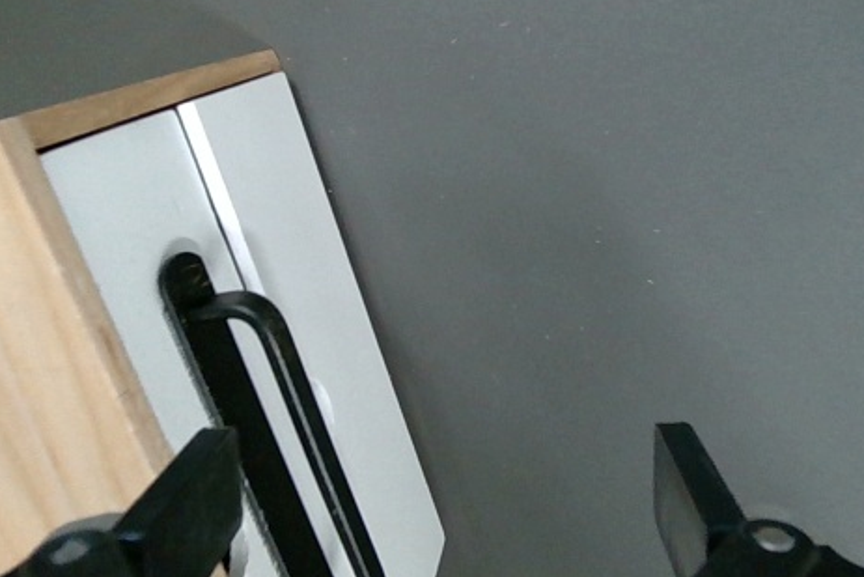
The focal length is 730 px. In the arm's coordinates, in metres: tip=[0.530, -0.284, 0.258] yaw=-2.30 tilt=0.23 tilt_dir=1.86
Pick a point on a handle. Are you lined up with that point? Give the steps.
Handle: pixel (273, 452)
Going straight down, the gripper lands at: (531, 179)
Error right in the picture ≈ -0.097 m
Error up in the picture ≈ -0.079 m
Picture right, in the arm's axes = (cos(yaw), sin(yaw)) = (cos(-2.30), sin(-2.30)) = (-0.666, -0.746)
Picture up, in the arm's axes = (-sin(yaw), cos(yaw)) = (0.746, -0.666)
Move = error right × picture right + error up × picture up = -0.097 × (-0.666, -0.746) + (-0.079) × (0.746, -0.666) = (0.006, 0.125) m
Target = tip + move = (0.530, -0.284) + (0.006, 0.125) = (0.536, -0.159) m
Length of the move = √(0.006² + 0.125²) = 0.125 m
Lined up (within 0.02 m)? 0.125 ≥ 0.02, so no
